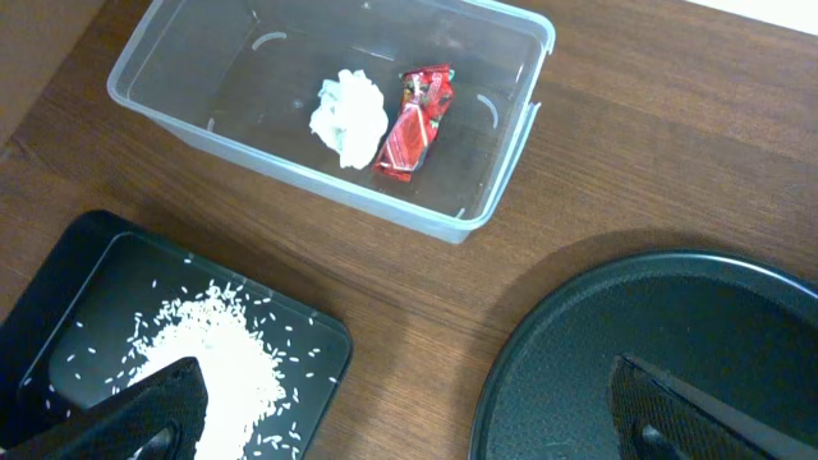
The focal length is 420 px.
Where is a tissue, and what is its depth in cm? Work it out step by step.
Pixel: (350, 120)
Endpoints: (322, 141), (381, 93)
Size in the image = sqrt((381 - 322)^2 + (141 - 93)^2) = 76 px
Actual size: about 6.9 cm
Distance = focal length * actual size / size in the image = 420 * 6.9 / 76 = 38.1 cm
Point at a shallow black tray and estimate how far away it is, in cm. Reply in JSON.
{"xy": [706, 312], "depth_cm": 35.0}
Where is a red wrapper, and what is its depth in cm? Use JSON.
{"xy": [427, 82], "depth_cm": 39.4}
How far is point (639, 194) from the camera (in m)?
0.386
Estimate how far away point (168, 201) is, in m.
0.401
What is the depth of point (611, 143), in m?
0.402
